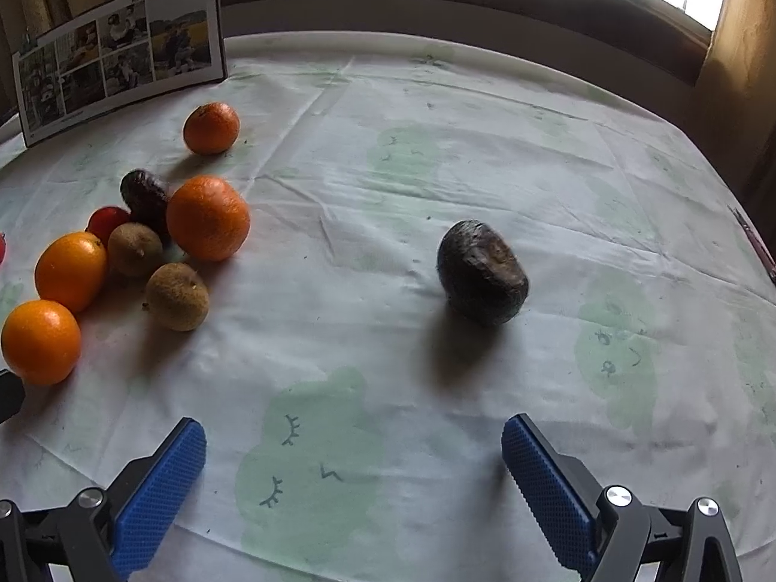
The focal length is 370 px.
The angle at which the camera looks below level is 52°.
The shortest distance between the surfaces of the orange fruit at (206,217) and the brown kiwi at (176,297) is 1.2 cm.
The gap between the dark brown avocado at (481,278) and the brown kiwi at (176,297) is 8.7 cm.
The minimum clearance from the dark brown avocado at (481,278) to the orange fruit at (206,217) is 7.8 cm.
